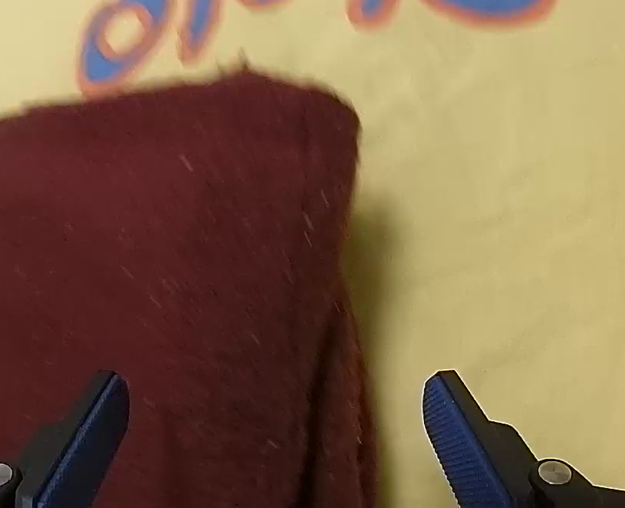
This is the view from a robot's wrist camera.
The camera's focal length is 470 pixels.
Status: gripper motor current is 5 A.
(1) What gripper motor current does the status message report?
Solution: 5 A
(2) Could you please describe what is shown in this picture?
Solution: A folded dark red cloth lies on a yellow surface with blue and orange markings, with two black and blue gripper fingers visible at the lower edge.
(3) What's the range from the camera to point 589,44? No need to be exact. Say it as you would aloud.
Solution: twenty-four centimetres
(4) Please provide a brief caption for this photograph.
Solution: Folded maroon cloth between gripper fingers
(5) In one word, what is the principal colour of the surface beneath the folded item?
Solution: Yellow
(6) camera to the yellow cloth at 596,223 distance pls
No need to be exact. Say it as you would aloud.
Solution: twenty-one centimetres
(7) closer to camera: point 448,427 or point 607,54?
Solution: point 448,427
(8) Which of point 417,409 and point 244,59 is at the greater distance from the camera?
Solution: point 244,59
